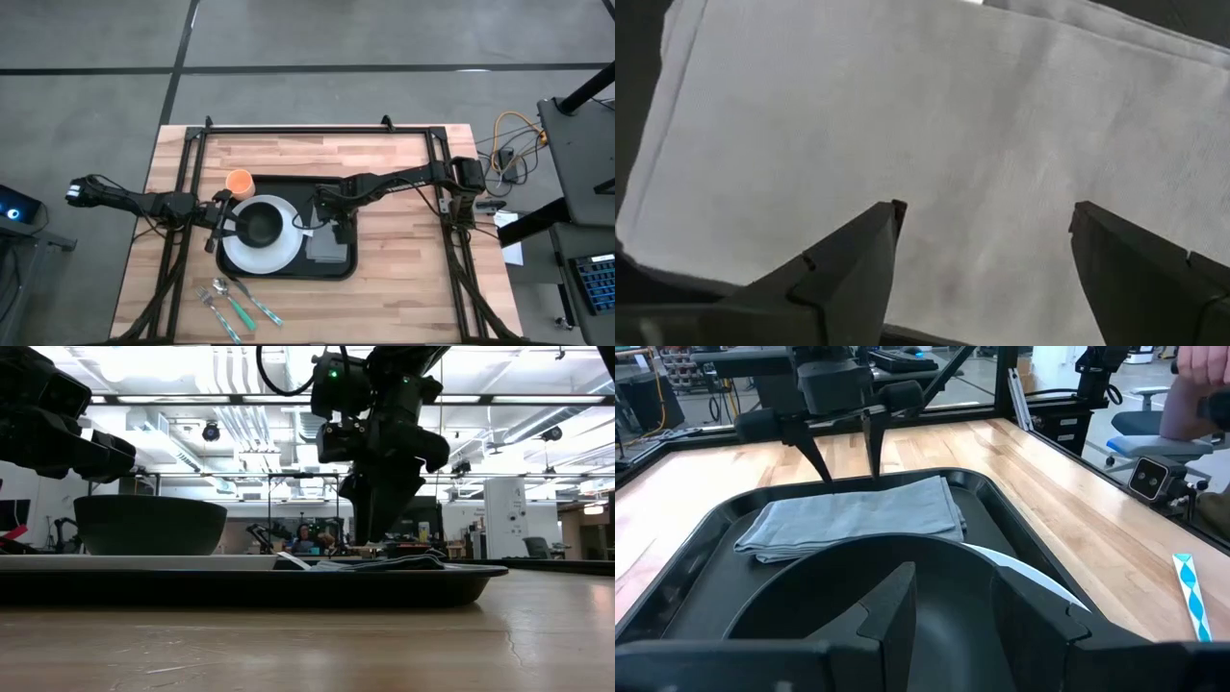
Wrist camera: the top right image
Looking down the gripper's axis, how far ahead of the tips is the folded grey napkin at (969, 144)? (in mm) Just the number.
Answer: 43
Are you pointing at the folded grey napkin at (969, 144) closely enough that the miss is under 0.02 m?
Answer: Yes
